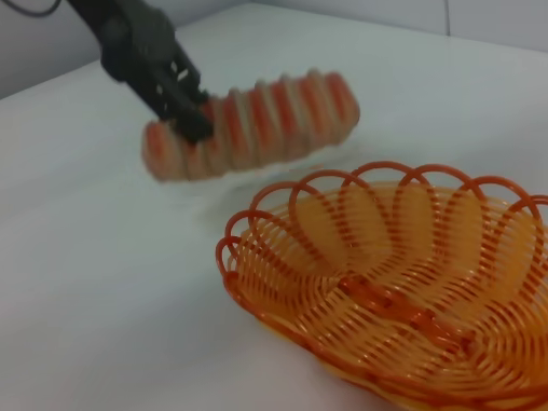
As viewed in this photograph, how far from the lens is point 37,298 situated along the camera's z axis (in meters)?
0.44

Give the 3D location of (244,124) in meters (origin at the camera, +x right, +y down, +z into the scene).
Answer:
(-0.020, -0.054, 0.433)

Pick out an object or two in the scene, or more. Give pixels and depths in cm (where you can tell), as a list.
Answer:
- long bread (255,122): 43.5 cm
- orange wire basket (418,283)

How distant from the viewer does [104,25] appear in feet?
1.30

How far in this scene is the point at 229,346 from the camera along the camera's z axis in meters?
0.35

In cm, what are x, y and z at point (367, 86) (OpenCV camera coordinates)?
(8.8, -11.2, 61.5)

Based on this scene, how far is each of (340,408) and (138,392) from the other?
4.24 inches

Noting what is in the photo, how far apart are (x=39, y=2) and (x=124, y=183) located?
1.459ft

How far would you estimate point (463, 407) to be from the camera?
9.41 inches

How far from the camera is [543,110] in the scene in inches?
19.48

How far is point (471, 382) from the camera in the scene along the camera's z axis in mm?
283

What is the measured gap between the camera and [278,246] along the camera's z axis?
37.5 cm

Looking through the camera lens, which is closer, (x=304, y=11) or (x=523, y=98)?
(x=523, y=98)

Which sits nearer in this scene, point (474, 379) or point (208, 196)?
point (474, 379)

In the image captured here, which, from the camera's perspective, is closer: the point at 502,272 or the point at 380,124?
the point at 502,272

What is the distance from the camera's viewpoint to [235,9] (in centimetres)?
99.4

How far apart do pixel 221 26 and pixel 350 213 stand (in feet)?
2.03

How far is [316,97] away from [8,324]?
0.25 meters
